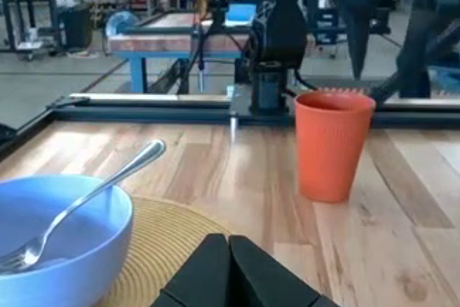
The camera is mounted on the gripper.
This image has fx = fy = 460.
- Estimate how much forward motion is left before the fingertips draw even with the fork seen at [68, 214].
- The fork seen at [68, 214] is 10.5 inches ahead.
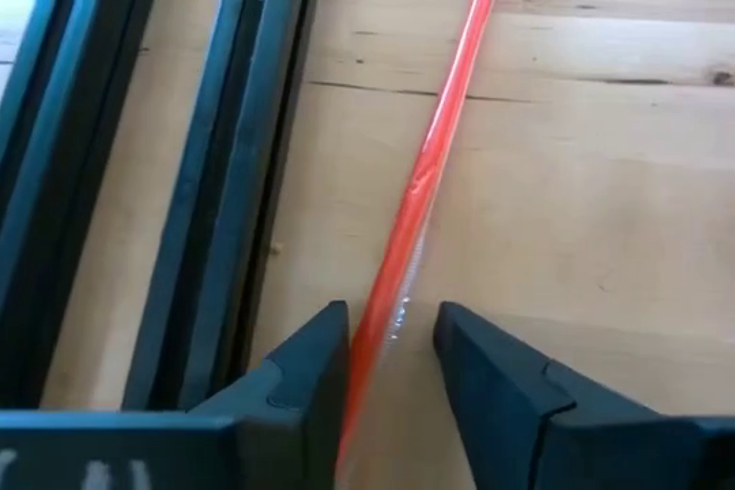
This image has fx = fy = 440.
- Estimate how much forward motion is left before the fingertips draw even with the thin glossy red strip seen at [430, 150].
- The thin glossy red strip seen at [430, 150] is 0.9 inches ahead.
